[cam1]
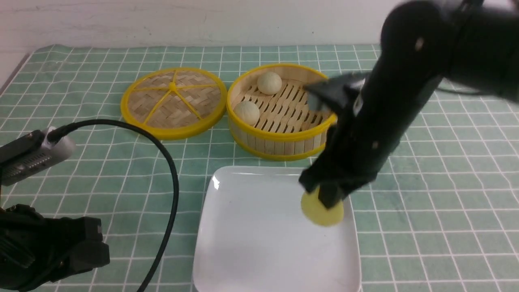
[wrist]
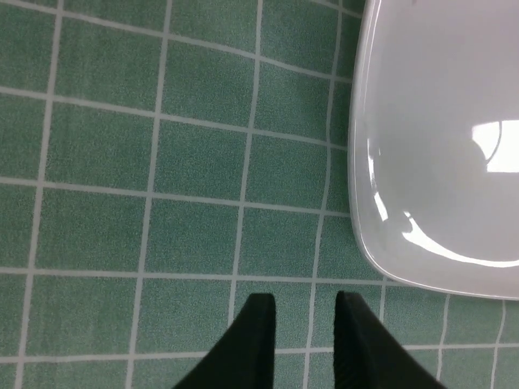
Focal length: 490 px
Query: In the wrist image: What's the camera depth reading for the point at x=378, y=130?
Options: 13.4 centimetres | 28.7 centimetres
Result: 28.7 centimetres
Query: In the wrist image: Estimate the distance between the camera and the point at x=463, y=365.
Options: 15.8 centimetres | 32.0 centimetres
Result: 32.0 centimetres
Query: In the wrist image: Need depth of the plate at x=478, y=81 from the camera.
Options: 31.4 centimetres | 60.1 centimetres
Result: 31.4 centimetres
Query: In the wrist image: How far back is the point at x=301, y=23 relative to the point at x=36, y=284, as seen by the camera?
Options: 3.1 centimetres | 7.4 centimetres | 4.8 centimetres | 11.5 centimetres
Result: 4.8 centimetres
